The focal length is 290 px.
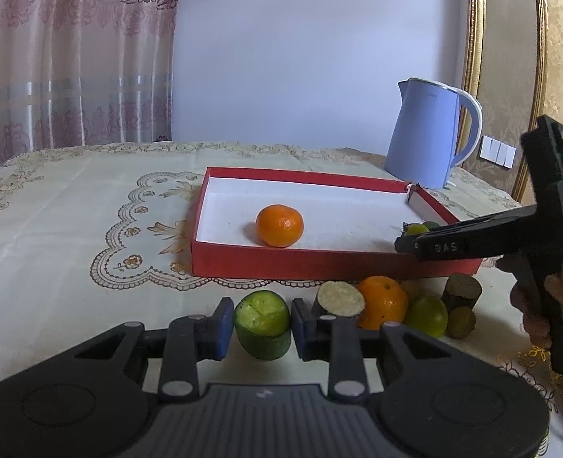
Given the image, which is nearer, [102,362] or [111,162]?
[102,362]

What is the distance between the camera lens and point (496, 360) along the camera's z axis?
0.177 meters

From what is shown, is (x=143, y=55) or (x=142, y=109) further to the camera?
(x=142, y=109)

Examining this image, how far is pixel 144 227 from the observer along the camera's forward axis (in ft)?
0.954

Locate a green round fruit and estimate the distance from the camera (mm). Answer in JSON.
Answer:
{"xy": [426, 316], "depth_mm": 188}

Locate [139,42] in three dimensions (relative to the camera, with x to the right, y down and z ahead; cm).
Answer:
(-57.5, -78.0, 93.1)

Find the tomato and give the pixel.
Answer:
(416, 230)

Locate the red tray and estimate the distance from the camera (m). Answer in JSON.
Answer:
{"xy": [312, 265], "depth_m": 0.241}

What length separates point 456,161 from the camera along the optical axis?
0.568 metres

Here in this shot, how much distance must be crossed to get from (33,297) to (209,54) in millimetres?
1240

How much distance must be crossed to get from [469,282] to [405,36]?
1.117 meters

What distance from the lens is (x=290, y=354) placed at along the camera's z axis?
17.8cm

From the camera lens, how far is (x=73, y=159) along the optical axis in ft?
1.504

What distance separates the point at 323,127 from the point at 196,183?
89.8cm

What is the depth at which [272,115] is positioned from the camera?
1188 mm

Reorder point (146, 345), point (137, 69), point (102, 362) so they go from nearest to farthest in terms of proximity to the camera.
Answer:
point (102, 362)
point (146, 345)
point (137, 69)

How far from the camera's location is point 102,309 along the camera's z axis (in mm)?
182

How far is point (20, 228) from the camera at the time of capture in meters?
0.245

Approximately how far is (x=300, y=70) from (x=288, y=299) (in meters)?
1.107

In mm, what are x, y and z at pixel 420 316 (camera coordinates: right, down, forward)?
(102, 63, 191)

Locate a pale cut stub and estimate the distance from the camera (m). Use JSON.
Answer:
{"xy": [341, 299], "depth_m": 0.188}
